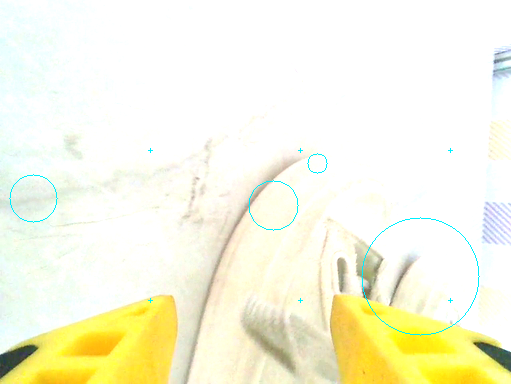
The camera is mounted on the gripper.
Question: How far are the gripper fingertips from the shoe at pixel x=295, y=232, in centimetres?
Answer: 6.7 centimeters

